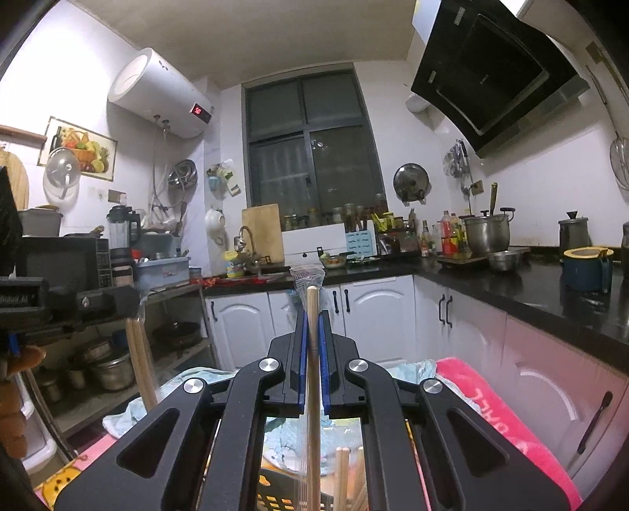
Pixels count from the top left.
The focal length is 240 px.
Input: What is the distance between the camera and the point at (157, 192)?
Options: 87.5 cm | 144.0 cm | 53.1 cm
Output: 144.0 cm
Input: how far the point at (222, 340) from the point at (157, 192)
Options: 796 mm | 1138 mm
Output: 1138 mm
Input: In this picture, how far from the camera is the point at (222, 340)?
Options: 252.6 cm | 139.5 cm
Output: 139.5 cm
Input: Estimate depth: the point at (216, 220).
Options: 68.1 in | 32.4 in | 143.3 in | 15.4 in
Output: 68.1 in
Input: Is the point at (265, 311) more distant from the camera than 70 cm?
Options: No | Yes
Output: Yes
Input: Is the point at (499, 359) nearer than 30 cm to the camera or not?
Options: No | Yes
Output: No
